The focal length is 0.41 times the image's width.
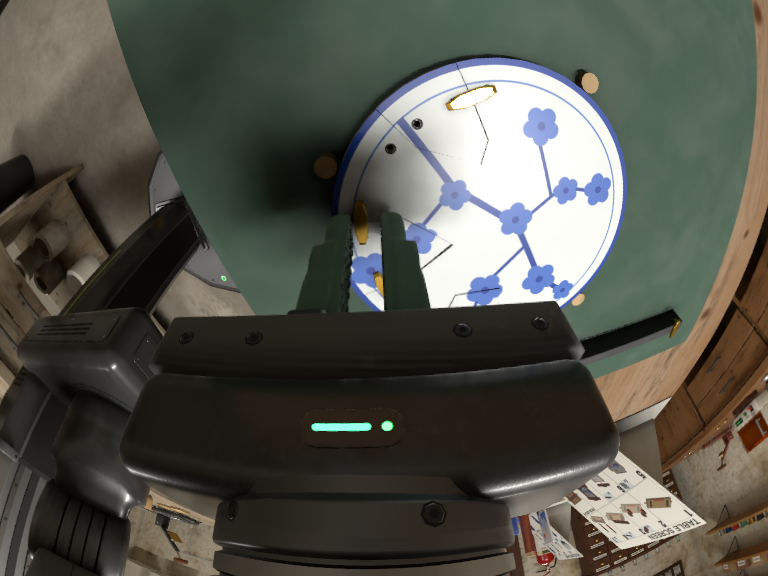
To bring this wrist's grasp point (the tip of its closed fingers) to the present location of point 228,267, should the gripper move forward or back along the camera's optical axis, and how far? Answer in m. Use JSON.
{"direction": "forward", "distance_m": 0.033}

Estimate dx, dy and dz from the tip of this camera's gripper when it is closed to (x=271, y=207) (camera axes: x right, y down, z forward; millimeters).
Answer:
(-55, -17, 9)

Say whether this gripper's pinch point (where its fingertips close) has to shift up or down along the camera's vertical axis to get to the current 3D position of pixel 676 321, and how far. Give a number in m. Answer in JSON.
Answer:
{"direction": "down", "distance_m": 0.063}

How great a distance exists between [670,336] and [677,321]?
22 mm

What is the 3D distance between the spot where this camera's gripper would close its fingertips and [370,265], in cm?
3.0

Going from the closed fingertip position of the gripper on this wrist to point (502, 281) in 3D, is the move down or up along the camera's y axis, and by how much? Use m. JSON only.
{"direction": "down", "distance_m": 0.025}

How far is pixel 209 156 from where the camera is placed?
147mm

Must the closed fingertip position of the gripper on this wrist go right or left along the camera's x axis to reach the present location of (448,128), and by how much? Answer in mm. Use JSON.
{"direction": "right", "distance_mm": 40}

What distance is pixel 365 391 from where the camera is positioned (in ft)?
0.196

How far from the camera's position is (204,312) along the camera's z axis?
4.359ft

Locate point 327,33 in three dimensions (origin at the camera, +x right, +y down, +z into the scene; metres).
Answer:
(-0.026, -0.119, 0.113)

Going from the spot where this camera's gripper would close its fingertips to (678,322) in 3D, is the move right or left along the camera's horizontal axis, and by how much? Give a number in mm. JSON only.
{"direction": "right", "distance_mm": 303}

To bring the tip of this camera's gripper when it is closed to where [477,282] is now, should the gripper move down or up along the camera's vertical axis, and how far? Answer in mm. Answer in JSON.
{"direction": "down", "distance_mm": 26}

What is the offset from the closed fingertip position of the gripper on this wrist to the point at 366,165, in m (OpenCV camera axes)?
(0.000, -0.031, -0.012)

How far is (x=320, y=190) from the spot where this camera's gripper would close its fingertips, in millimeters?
35

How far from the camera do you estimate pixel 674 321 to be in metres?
0.227

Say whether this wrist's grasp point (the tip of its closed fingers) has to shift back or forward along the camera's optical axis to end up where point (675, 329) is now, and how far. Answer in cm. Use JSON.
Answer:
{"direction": "forward", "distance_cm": 6.3}

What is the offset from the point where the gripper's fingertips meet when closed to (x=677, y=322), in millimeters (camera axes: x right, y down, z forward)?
(302, 64, 58)
